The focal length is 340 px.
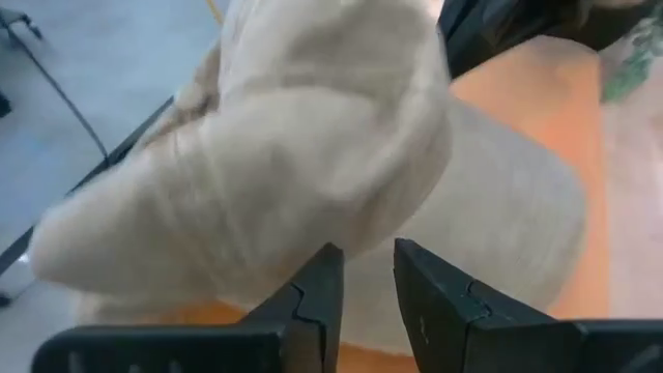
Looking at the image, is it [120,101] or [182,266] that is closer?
[182,266]

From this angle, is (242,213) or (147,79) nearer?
(242,213)

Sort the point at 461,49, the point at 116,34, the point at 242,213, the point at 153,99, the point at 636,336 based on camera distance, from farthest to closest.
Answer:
the point at 116,34, the point at 153,99, the point at 461,49, the point at 242,213, the point at 636,336

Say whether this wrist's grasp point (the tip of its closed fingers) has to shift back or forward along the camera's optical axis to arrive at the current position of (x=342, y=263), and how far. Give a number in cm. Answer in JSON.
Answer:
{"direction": "back", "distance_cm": 2.1}

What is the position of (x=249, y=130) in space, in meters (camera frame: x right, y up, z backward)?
(-0.027, 0.019, -0.105)

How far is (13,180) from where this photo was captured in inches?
55.58

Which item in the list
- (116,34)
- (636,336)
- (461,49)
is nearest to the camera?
(636,336)

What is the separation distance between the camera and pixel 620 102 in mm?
274

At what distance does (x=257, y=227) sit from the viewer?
11.2 cm

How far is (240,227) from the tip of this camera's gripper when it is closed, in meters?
0.04

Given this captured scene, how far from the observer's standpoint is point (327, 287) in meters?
0.07

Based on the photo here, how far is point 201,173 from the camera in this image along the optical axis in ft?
0.34

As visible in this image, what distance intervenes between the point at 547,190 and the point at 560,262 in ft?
0.11

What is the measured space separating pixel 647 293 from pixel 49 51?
2.74 meters

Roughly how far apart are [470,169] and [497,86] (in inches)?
5.14

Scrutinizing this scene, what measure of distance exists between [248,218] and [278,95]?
0.136ft

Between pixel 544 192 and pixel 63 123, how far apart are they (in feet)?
6.73

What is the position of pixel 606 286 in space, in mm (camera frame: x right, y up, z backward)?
(152, -54, -185)

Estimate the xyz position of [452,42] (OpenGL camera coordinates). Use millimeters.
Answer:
(61, 76, -173)

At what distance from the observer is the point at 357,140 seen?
0.365 feet

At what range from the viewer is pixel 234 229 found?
111 millimetres

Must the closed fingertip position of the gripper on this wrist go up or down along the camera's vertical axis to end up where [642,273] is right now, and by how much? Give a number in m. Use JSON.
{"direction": "down", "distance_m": 0.029}

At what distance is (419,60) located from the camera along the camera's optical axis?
0.383 feet

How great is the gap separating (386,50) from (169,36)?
233.8 cm

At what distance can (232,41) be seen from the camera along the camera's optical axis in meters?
0.13

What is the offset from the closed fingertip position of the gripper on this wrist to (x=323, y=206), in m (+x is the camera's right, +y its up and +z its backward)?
(-0.014, 0.014, 0.000)

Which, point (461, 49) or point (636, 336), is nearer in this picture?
point (636, 336)
